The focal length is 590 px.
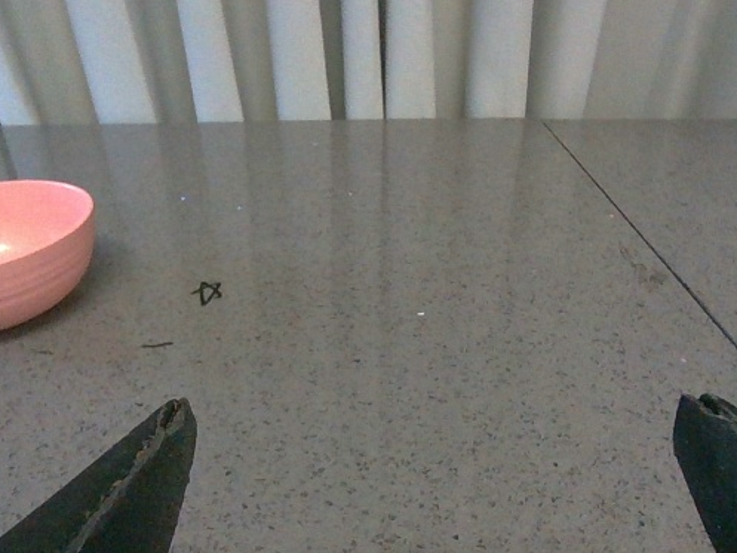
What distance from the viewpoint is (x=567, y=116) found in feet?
2.456

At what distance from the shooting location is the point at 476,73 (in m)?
0.723

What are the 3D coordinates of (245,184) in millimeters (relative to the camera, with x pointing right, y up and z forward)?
(-113, 84, 543)

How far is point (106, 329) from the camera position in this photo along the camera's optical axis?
1.121 feet

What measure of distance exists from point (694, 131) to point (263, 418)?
2.024 ft

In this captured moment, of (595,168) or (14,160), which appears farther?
(14,160)

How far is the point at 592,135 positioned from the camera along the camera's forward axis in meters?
0.652

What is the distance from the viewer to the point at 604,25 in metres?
0.699

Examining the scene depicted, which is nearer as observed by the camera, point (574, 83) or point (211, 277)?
point (211, 277)

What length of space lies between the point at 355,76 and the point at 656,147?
34.9 cm

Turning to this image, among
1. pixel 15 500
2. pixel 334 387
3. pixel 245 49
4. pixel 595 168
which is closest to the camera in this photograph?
pixel 15 500

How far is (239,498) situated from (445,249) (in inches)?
9.51

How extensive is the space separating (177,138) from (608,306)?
1.654 ft

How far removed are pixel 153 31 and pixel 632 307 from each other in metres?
0.623

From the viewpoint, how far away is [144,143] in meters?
0.655

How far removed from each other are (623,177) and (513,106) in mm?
230

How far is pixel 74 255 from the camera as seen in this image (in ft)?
1.109

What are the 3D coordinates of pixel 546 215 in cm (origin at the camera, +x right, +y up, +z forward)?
(14.3, 4.9, 47.4)

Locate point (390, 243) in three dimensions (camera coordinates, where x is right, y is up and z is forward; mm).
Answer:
(16, 24, 436)

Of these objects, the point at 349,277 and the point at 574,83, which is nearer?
the point at 349,277

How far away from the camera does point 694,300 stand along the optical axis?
365 millimetres

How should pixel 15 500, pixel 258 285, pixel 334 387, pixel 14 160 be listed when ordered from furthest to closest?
pixel 14 160 → pixel 258 285 → pixel 334 387 → pixel 15 500

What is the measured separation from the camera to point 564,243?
433 millimetres
